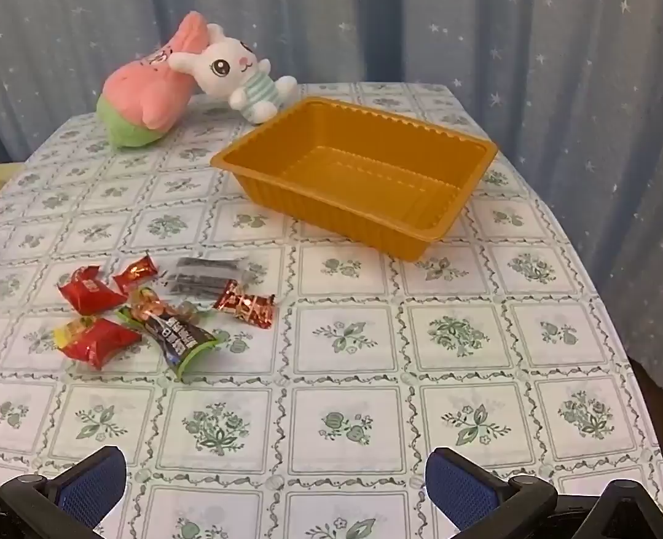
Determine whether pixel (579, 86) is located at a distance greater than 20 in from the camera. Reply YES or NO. YES
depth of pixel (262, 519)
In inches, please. 10.7 in
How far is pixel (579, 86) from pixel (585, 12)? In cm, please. 16.4 cm
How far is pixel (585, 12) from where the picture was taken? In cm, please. 69.6 cm
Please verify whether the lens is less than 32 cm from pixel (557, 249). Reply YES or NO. NO
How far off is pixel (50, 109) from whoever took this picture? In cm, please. 110.4 cm
